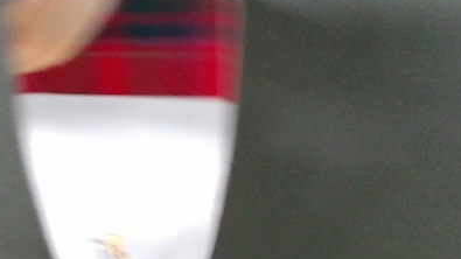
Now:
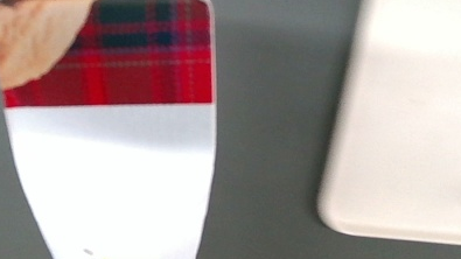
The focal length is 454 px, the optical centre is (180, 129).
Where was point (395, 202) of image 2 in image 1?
out of view
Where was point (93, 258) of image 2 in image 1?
moved
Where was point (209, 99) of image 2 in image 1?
moved
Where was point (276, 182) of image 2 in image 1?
out of view
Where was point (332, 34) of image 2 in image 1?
out of view
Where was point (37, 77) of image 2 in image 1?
moved
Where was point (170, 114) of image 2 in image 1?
moved
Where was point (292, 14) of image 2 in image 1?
out of view
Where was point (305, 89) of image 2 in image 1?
out of view
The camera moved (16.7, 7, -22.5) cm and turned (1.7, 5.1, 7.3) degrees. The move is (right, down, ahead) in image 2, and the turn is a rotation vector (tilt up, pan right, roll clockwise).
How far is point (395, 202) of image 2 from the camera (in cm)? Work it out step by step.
Match in image 1: out of view, so can't triangulate
Depth by eye ≈ 44.1 cm
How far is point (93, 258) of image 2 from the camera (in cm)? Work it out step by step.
Match in image 1: it moved, so can't triangulate
Depth by eye ≈ 8.8 cm
